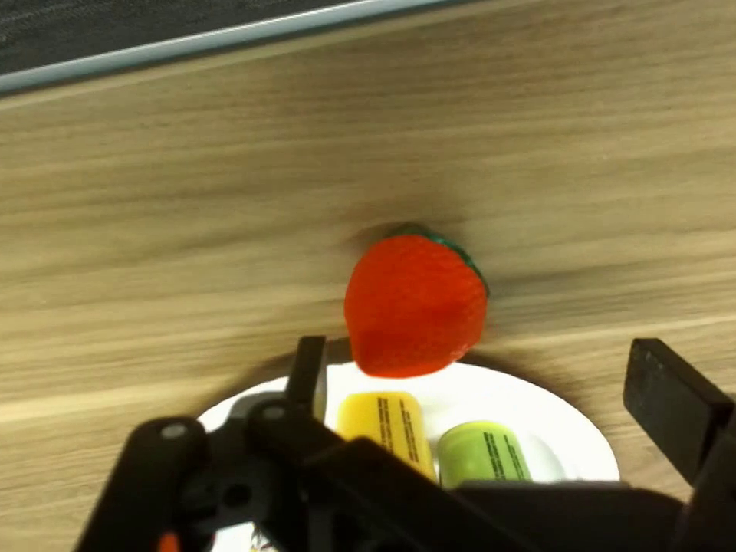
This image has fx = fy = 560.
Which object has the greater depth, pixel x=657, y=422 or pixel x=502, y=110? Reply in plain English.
Depth comparison of pixel x=657, y=422 and pixel x=502, y=110: the farther is pixel x=502, y=110.
